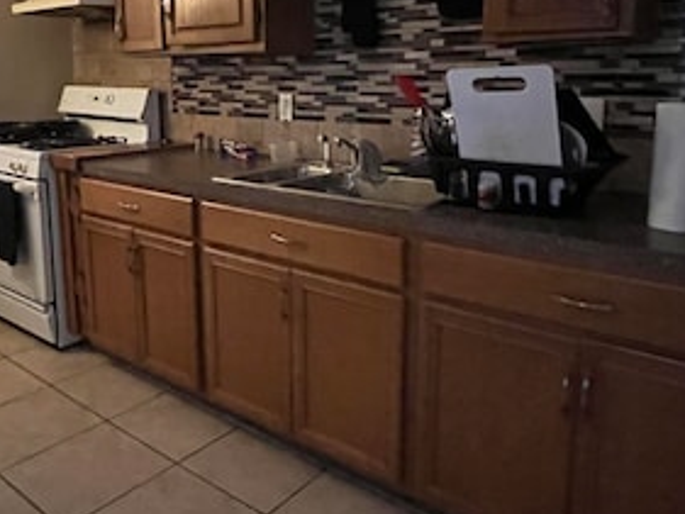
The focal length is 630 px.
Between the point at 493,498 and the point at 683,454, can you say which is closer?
the point at 683,454

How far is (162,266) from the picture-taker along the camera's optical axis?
91.5 inches

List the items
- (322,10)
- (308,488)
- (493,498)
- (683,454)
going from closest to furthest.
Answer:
(683,454) < (493,498) < (308,488) < (322,10)

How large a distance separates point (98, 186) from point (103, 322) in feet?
1.93

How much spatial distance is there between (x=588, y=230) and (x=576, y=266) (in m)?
0.12

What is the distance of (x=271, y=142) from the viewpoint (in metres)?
2.69

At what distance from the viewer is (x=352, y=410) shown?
193cm

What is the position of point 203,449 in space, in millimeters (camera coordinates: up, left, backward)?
(-630, 476, -2200)

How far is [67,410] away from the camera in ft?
7.89

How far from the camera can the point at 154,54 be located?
2.96m

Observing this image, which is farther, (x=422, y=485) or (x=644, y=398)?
(x=422, y=485)

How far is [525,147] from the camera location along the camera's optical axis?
160 centimetres

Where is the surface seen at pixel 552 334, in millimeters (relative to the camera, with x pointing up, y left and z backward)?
(-166, -476, -1517)

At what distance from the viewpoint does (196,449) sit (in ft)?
7.21

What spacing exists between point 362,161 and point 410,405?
0.86 meters

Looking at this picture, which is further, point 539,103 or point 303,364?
point 303,364

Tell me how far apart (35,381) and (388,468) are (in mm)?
1561

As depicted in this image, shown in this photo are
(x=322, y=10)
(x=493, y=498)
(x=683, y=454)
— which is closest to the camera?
(x=683, y=454)

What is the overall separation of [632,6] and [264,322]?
1384mm

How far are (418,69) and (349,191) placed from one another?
1.65 feet

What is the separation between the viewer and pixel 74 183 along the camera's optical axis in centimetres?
258

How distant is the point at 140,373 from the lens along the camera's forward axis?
268 centimetres

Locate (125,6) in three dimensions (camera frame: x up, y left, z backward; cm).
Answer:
(115, 99, -270)
